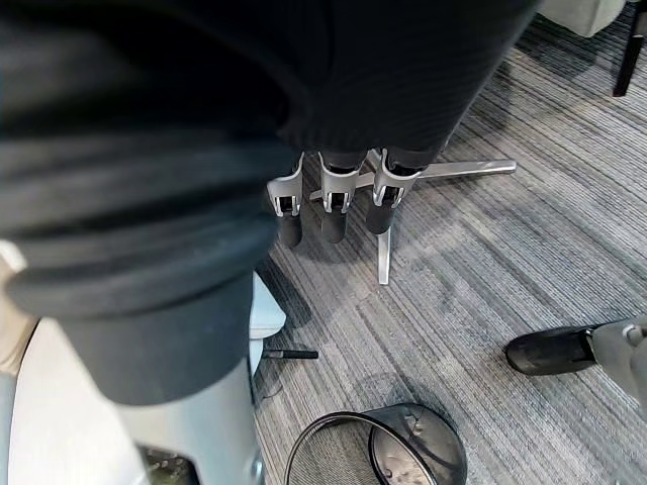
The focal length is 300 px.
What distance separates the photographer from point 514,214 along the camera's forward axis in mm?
556

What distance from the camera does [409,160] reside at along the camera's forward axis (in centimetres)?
10.6

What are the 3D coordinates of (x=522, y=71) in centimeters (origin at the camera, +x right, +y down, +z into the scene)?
(40.7, -36.3, 59.3)

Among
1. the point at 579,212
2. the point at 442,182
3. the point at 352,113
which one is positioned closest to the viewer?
the point at 352,113

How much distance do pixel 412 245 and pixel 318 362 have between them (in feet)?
1.14

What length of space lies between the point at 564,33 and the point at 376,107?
0.79m

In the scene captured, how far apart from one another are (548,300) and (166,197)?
0.62 m

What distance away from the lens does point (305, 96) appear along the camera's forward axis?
0.05 meters

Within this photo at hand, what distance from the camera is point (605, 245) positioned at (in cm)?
48.0

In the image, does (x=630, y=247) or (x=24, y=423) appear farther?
(x=24, y=423)

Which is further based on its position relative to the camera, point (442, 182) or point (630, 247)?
point (442, 182)

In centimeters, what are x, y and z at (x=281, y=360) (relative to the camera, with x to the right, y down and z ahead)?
(-8.6, 27.0, 78.6)

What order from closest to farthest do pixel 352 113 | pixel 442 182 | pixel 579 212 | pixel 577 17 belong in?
pixel 352 113 < pixel 577 17 < pixel 579 212 < pixel 442 182

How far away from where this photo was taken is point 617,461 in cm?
42.4

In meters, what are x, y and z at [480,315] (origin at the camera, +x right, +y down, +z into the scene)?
(0.302, 0.110, 0.555)

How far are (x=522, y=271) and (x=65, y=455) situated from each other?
85.7 centimetres

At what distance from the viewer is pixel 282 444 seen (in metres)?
0.73

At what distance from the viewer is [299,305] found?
78.5cm

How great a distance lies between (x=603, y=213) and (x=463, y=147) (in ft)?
0.86

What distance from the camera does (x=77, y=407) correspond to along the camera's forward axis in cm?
52.2

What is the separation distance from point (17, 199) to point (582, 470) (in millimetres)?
679

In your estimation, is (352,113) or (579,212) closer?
(352,113)

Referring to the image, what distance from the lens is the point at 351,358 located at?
2.213ft
